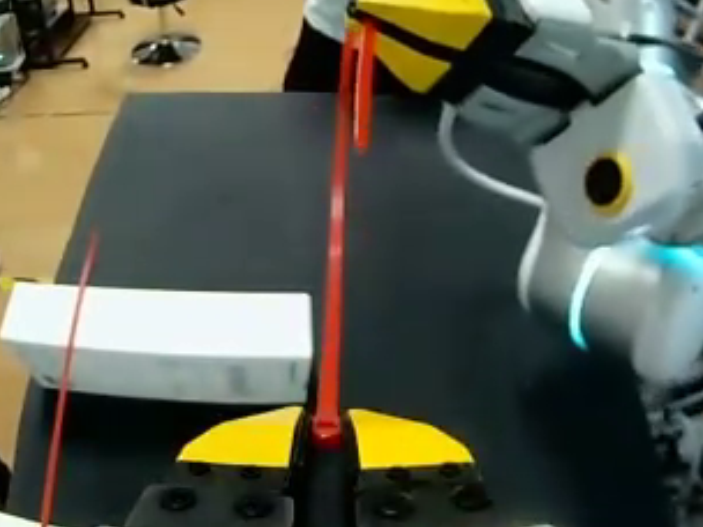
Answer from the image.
[request] Which lies at the greater depth: the spot at column 42, row 260 or the spot at column 521, row 88?
(A) the spot at column 521, row 88
(B) the spot at column 42, row 260
[reply] B
[request] Work out which of the spot at column 475, row 410 and the spot at column 160, row 172 is closer to the camera.
(A) the spot at column 475, row 410
(B) the spot at column 160, row 172
[reply] A
[request] Estimate the distance that separates the spot at column 33, row 109 and the spot at column 160, row 172.
(A) 3263 mm
(B) 1820 mm
(C) 566 mm
(D) 1015 mm
[reply] B
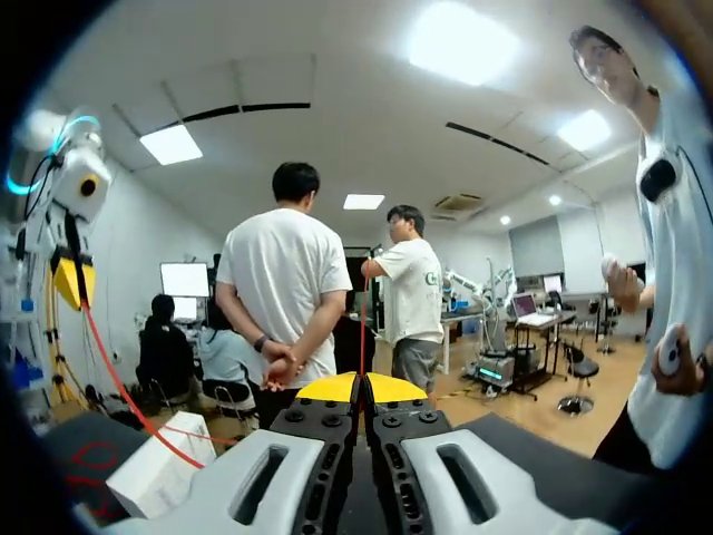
[request] Which lies at the greater depth: the spot at column 533, row 285 or the spot at column 302, row 140?
(A) the spot at column 533, row 285
(B) the spot at column 302, row 140
[reply] A
[request] Work out which of the spot at column 519, row 381 and the spot at column 333, row 198 is closer to the camera.
(A) the spot at column 333, row 198
(B) the spot at column 519, row 381
[reply] B
[request] Estimate the distance that separates the spot at column 333, row 198 and the spot at column 270, row 373.
(A) 847 mm
(B) 1653 mm
(C) 6290 mm
(D) 3224 mm
[reply] D
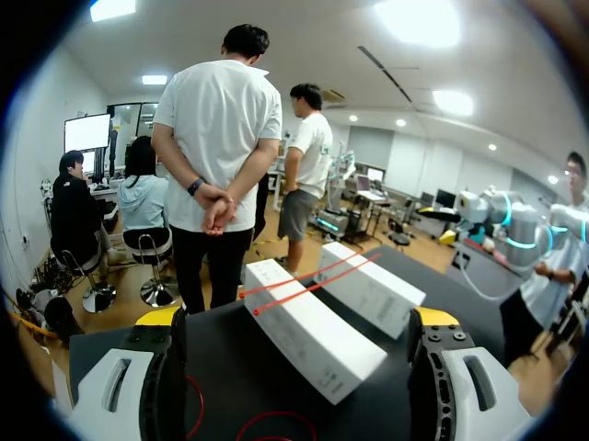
[request] Which lies at the greater depth: the spot at column 222, row 322 or the spot at column 340, row 310?
(A) the spot at column 222, row 322
(B) the spot at column 340, row 310
[reply] B
[request] Work out which of the spot at column 325, row 340 and the spot at column 390, row 375 is closer to the camera.
(A) the spot at column 325, row 340
(B) the spot at column 390, row 375
[reply] A
[request] Estimate the distance that separates the spot at column 351, row 224 and the spot at column 390, row 375.
(A) 579 mm
(B) 2710 mm
(C) 267 mm
(D) 1252 mm
[reply] B
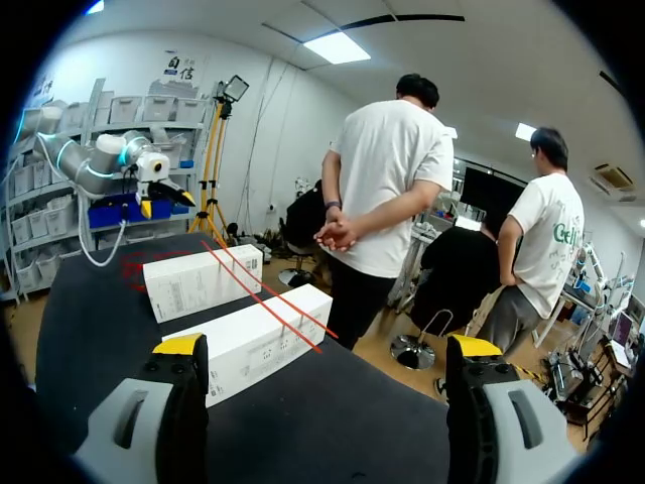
[request] Which lies at the greater depth: the spot at column 288, row 143 or the spot at column 419, row 199?
(A) the spot at column 419, row 199
(B) the spot at column 288, row 143
[reply] B
[request] Work out which of the spot at column 487, row 322 and the spot at column 381, row 365 is closer to the camera.
(A) the spot at column 381, row 365
(B) the spot at column 487, row 322
[reply] B
[request] Estimate the distance that separates the spot at column 419, row 199 and the spot at column 171, row 171.
(A) 2949 mm
(B) 1819 mm
[reply] B
